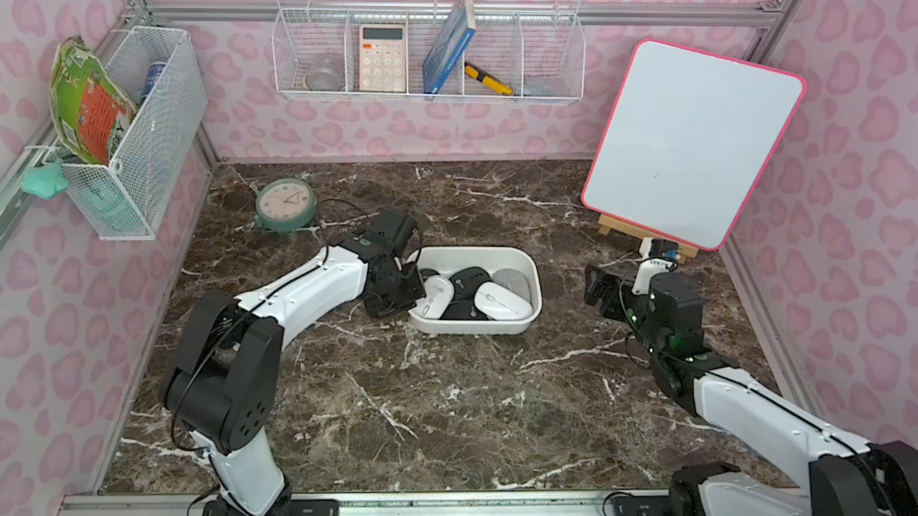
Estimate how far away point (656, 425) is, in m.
0.84
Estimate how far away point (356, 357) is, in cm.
92.2
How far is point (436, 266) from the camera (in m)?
1.03
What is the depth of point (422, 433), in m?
0.84
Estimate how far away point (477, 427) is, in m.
0.84
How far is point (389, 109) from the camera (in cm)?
117.5
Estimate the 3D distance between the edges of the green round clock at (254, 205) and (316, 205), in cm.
13.4
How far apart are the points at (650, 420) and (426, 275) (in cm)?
45.0
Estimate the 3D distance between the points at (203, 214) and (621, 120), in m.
0.91
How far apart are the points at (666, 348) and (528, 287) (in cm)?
32.1
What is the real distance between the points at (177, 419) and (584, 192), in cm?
82.6
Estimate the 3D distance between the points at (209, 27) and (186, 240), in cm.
46.3
